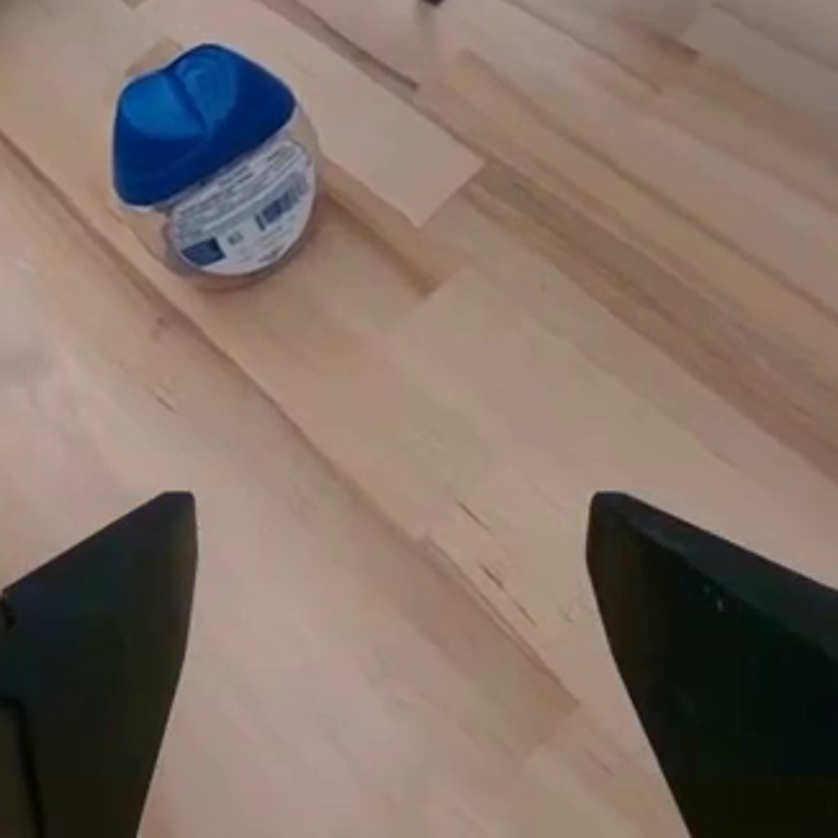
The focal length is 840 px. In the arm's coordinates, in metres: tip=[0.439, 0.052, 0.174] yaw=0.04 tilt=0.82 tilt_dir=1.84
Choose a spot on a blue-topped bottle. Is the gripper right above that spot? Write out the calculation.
Blue-topped bottle: pixel (214, 158)
Spot straight below the gripper: (489, 671)
Gap right in the image: about -0.073 m
Gap up in the image: about 0.156 m
Image right, in the arm's axes = (cos(yaw), sin(yaw)) = (cos(0.04), sin(0.04)) = (0.999, 0.040)
Image up, in the arm's axes = (-sin(yaw), cos(yaw)) = (-0.040, 0.999)
Move = gap right * image right + gap up * image up = -0.073 * (0.999, 0.040) + 0.156 * (-0.040, 0.999) = (-0.079, 0.153) m
Goal = tip + move = (0.439, 0.052) + (-0.079, 0.153) = (0.360, 0.205) m
Length of the move = sqrt((-0.079)^2 + 0.153^2) = 0.172 m
Lined up (within 0.02 m)? 0.172 >= 0.02, so no
